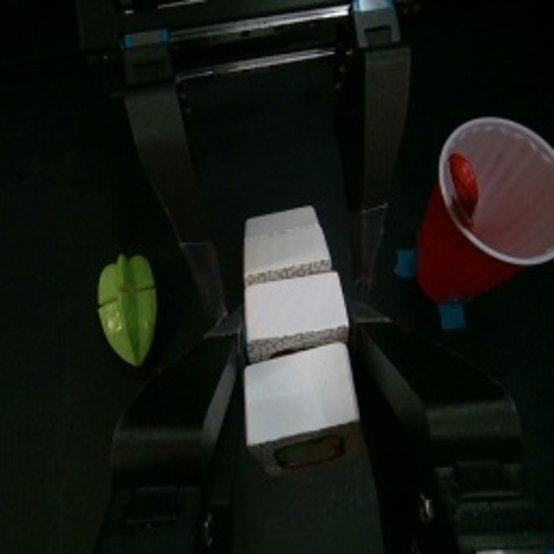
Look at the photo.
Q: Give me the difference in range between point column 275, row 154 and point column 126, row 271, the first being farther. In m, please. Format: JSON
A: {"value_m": 0.107}
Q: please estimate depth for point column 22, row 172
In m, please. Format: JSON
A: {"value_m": 0.394}
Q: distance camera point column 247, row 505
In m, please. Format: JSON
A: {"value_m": 0.285}
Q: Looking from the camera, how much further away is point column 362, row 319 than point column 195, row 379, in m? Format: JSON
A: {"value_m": 0.030}
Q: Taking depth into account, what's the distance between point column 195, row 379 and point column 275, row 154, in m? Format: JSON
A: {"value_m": 0.352}
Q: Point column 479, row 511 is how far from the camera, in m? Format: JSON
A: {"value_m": 0.067}
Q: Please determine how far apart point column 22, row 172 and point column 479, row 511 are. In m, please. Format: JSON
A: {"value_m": 0.488}
